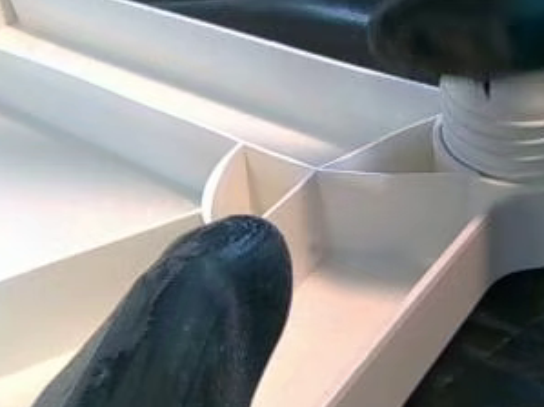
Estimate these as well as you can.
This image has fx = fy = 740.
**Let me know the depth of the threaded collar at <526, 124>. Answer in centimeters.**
19.2 cm

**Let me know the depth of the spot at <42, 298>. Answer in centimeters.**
21.1 cm

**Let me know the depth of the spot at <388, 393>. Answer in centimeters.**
18.8 cm

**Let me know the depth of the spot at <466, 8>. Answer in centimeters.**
17.3 cm

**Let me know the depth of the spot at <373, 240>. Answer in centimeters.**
22.3 cm

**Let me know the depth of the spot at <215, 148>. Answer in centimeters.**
24.9 cm

